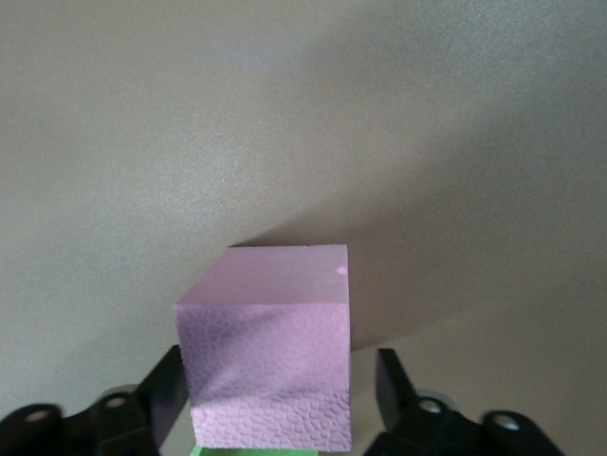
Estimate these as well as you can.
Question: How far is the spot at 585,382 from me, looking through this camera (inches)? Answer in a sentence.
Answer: Looking through the camera, the spot at 585,382 is about 7.3 inches away.

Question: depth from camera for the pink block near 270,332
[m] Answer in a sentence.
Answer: The distance from the camera to the pink block near 270,332 is 0.123 meters.

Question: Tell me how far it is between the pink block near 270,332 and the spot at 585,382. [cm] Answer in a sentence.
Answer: Going straight from the pink block near 270,332 to the spot at 585,382 covers 17.3 centimeters.

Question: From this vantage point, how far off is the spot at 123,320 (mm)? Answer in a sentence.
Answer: The range from the camera to the spot at 123,320 is 201 millimeters.

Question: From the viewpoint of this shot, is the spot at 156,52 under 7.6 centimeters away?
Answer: no

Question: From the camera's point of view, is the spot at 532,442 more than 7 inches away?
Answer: no

